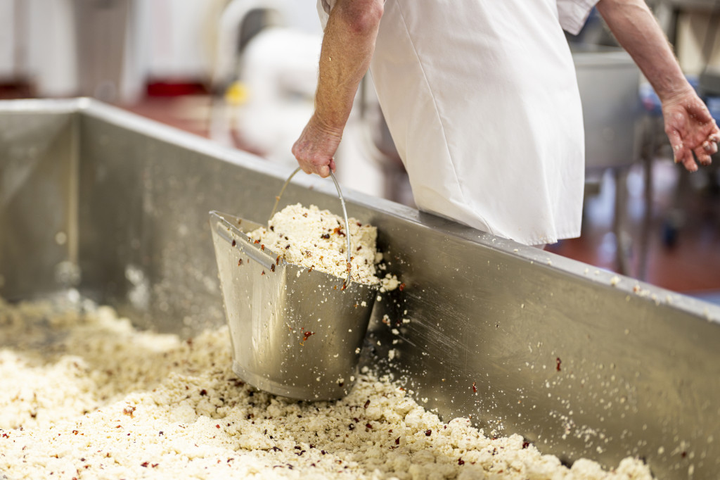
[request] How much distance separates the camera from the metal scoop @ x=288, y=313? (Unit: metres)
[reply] Approximately 1.85 metres.
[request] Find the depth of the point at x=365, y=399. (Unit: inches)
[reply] About 78 inches.
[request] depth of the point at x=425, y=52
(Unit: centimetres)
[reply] About 190 centimetres.
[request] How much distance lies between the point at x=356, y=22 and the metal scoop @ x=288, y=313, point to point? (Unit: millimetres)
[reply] Roughly 482 millimetres.
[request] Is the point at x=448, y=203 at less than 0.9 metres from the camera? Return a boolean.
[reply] False
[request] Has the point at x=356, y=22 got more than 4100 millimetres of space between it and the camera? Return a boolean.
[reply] False
